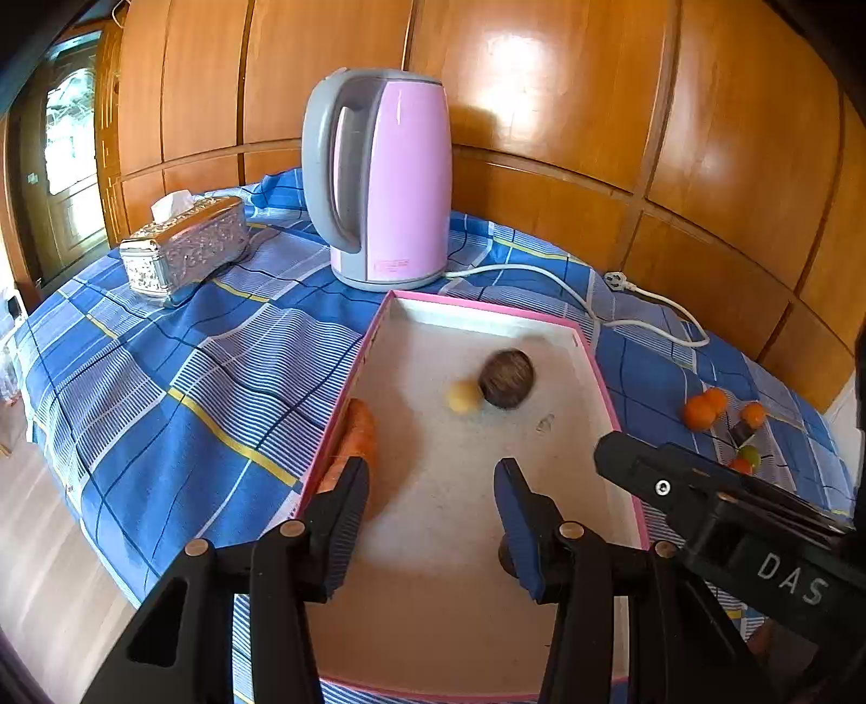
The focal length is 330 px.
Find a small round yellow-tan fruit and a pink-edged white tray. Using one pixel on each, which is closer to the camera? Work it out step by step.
Small round yellow-tan fruit: at (464, 394), depth ≈ 23.5 cm
Pink-edged white tray: at (428, 617), depth ≈ 13.5 cm
Depths: 13.5 < 23.5
Answer: pink-edged white tray
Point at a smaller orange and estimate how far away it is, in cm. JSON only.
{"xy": [699, 414], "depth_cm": 25.0}
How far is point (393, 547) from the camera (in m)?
0.161
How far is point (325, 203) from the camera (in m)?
0.245
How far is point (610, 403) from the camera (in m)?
0.224
